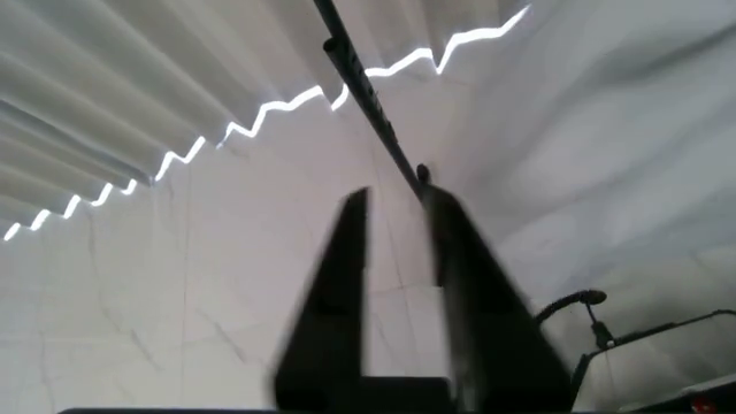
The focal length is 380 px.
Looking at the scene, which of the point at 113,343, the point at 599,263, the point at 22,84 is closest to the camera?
the point at 599,263

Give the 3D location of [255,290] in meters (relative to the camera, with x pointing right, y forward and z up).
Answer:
(-0.379, 1.291, -0.286)

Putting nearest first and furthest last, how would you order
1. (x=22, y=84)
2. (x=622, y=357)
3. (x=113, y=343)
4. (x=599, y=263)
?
(x=622, y=357), (x=599, y=263), (x=22, y=84), (x=113, y=343)

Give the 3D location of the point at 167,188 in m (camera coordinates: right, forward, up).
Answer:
(-0.877, 1.647, 0.086)

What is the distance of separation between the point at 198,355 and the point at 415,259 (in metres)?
0.803

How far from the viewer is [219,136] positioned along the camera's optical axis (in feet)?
5.264

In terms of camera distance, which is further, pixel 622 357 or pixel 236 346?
pixel 236 346

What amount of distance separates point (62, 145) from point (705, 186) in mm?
2097

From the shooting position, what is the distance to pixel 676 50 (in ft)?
3.624

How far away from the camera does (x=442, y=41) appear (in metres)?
1.377

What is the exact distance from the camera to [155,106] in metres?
1.381

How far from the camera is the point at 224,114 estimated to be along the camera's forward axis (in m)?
1.509

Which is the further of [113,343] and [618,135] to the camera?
[113,343]

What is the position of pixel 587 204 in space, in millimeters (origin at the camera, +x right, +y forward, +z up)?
(617, 1040, 9)

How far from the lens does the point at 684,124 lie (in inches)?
40.31

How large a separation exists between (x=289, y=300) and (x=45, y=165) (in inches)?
47.07

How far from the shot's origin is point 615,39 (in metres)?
1.190

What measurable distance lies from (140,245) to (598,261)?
1667 millimetres

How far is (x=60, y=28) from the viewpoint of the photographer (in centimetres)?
104.5

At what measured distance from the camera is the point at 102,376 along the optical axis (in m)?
1.335

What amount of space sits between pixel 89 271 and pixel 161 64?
97.8 centimetres

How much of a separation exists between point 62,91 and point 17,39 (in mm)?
194
